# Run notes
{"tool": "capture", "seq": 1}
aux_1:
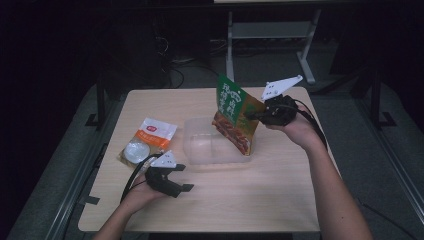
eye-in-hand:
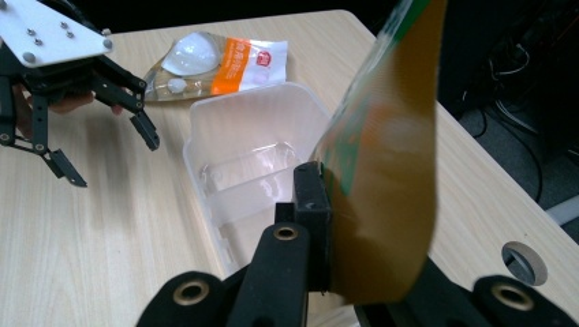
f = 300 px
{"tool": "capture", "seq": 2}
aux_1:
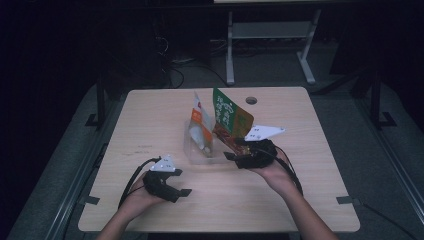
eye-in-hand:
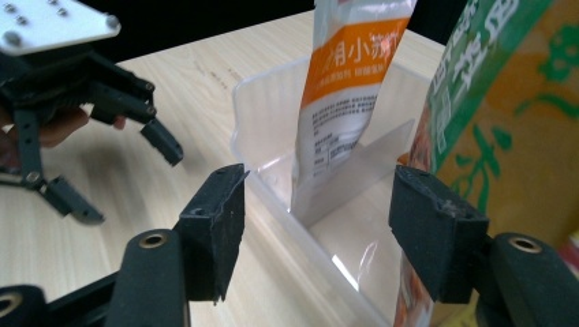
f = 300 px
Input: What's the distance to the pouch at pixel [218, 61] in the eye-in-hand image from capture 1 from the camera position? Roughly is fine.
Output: 43 cm
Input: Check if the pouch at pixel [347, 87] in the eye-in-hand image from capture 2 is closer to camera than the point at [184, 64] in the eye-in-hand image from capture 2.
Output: yes
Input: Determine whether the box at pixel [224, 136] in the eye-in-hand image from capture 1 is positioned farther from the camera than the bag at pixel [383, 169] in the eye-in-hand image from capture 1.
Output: yes
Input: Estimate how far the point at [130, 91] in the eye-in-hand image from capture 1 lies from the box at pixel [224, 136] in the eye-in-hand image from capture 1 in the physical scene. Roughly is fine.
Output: 11 cm
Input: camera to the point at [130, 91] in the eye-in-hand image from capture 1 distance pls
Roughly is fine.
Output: 31 cm
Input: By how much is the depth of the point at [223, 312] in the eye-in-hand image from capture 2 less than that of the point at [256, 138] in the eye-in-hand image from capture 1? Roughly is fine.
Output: 16 cm
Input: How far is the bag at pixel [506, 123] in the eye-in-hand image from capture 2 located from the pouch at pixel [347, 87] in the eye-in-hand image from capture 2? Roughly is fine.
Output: 9 cm
